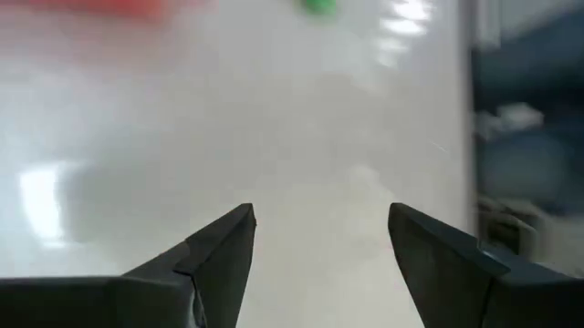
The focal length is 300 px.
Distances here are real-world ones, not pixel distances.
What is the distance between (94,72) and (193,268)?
14.3cm

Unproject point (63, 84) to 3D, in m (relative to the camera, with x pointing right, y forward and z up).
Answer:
(-0.117, 0.147, 0.041)

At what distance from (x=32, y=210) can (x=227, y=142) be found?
0.351ft

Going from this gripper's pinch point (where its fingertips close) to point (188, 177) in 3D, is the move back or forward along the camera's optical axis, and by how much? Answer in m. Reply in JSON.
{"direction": "forward", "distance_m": 0.071}

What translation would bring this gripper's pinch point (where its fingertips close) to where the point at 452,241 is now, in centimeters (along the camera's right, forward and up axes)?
(2.9, -3.6, 0.0)

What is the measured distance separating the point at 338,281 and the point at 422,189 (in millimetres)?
136

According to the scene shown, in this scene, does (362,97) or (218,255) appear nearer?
(218,255)

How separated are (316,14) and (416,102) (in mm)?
144

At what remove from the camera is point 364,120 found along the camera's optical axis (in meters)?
0.277

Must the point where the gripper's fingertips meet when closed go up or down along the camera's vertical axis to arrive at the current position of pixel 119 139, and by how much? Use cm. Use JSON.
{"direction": "up", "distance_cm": 3.4}

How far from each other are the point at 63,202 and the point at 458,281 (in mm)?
175

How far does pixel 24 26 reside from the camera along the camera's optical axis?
13.9cm

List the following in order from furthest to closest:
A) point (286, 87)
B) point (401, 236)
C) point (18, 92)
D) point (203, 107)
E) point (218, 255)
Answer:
point (286, 87) → point (203, 107) → point (18, 92) → point (401, 236) → point (218, 255)

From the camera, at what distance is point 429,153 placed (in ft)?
1.060

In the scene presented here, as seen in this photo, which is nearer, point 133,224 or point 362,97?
point 133,224

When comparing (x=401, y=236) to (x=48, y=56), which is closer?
(x=401, y=236)

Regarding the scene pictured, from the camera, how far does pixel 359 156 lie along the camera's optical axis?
0.274m

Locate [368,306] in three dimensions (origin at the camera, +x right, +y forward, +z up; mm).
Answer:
(70, 280, -134)

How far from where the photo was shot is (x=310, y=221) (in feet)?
0.805

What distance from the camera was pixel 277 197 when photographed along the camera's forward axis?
23.3cm

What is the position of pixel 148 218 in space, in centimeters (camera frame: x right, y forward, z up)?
(-8.4, 16.9, -3.0)

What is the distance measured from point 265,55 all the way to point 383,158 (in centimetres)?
15.2

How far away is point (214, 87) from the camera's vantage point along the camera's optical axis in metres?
0.188

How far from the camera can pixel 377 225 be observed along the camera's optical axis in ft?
0.935

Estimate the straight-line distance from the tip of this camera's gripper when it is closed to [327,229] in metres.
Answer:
0.150

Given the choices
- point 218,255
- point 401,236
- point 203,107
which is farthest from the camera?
point 203,107

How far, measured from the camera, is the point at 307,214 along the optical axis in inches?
9.64
